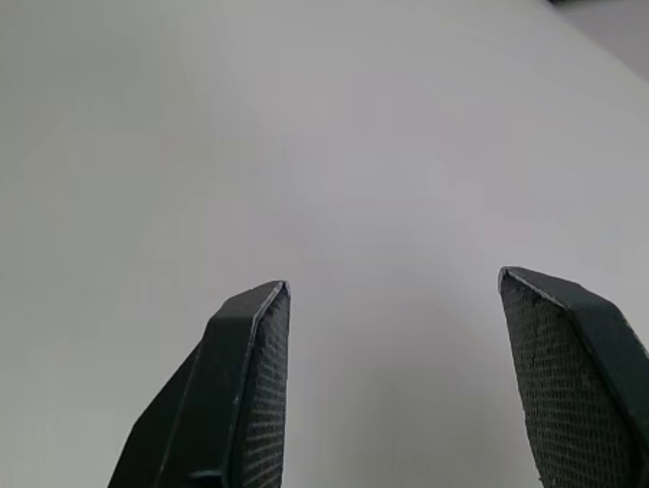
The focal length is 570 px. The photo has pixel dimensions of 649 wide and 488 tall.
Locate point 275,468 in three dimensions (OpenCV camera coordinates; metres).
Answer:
(-0.007, 0.031, 0.078)

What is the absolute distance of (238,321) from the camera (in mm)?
76

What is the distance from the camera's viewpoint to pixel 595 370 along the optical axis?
0.212 ft

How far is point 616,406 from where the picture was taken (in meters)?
0.06

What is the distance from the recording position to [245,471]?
6.3 cm

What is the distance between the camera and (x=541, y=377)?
0.08 metres

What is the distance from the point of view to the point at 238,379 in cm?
6.7

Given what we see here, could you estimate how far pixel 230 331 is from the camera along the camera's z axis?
74 millimetres

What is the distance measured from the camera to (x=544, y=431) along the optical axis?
0.08m

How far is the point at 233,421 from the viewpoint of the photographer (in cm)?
6.2
